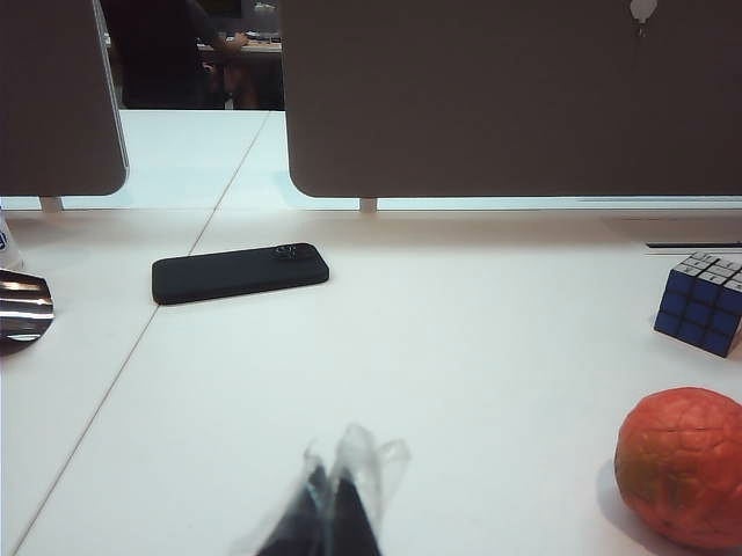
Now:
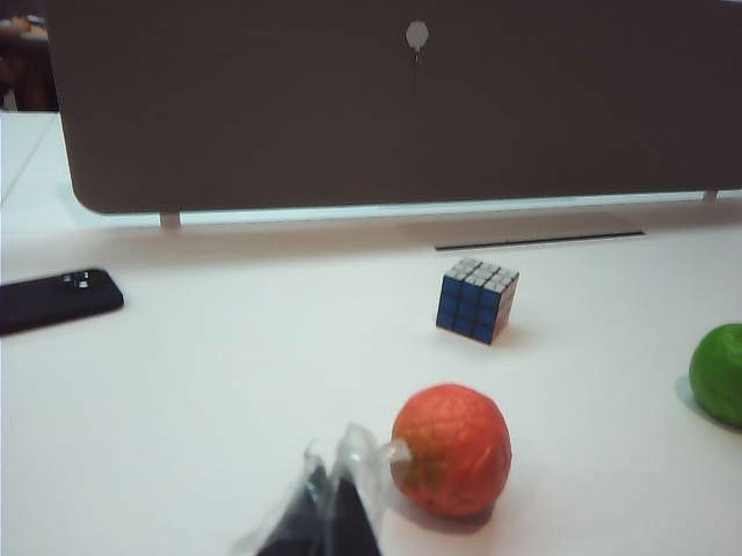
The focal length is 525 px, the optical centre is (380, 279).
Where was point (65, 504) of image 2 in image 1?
[279, 451]
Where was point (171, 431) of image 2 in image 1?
[371, 398]
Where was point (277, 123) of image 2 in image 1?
[479, 107]
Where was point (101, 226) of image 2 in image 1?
[308, 207]
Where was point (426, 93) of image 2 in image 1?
[648, 70]
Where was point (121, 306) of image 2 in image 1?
[325, 281]
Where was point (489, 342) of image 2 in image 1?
[725, 354]
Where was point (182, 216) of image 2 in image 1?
[379, 200]
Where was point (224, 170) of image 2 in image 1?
[422, 156]
